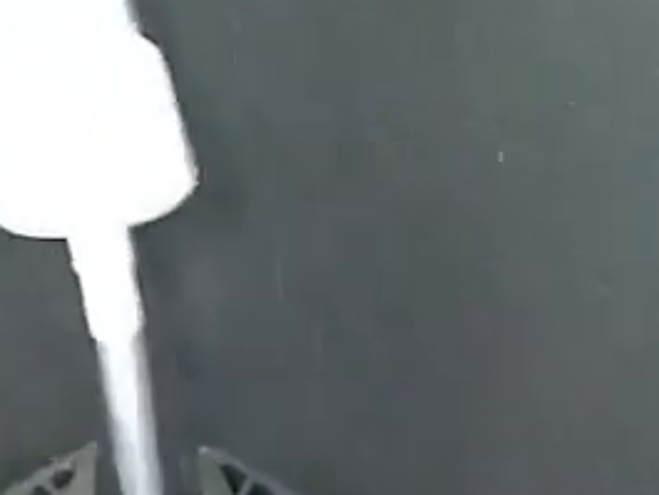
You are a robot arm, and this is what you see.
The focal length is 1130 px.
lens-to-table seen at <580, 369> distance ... 6.8 in.
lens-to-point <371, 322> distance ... 6.4 in.
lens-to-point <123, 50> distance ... 5.7 in.
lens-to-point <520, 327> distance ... 6.7 in.
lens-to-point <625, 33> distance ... 7.6 in.
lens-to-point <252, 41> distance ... 6.7 in.
